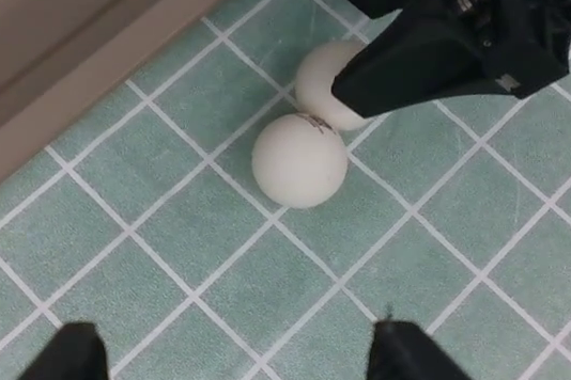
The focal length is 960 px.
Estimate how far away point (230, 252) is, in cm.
40.3
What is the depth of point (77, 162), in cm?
41.4
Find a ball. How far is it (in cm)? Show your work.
Pixel: (297, 146)
Endpoints: (265, 127), (332, 194)
Size in the image = sqrt((332 - 265)^2 + (194 - 127)^2) = 95 px
Physical size ≈ 3.8 cm
Distance from the camera = focal length * physical size / size in the image = 960 * 3.8 / 95 = 38.4 cm
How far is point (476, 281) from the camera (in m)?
0.406
